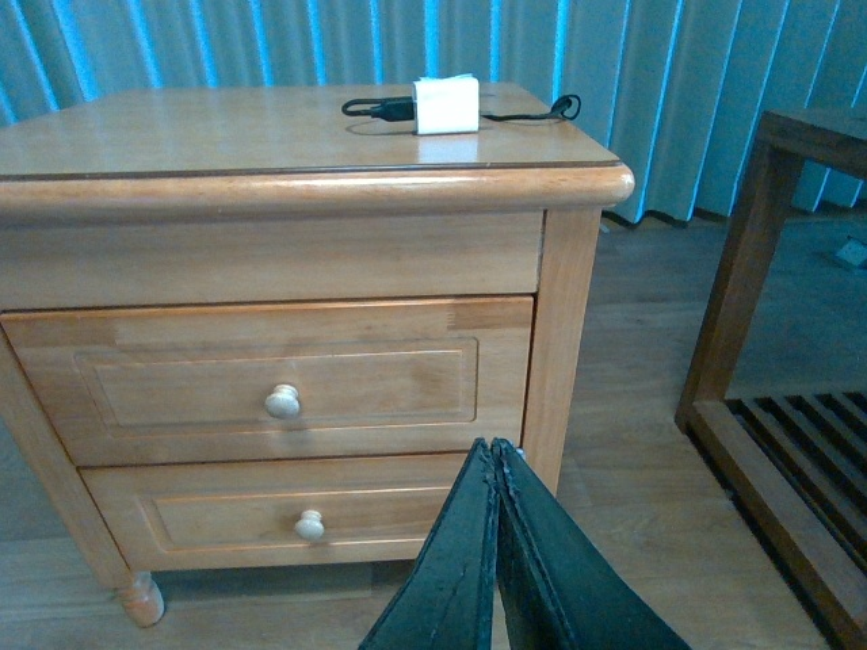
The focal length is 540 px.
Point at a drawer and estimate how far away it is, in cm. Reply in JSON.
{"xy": [140, 386], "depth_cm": 40.1}
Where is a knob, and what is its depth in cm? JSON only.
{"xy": [281, 405], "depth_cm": 39.0}
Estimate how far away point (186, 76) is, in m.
1.269
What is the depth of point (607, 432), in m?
0.847
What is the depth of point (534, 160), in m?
0.335
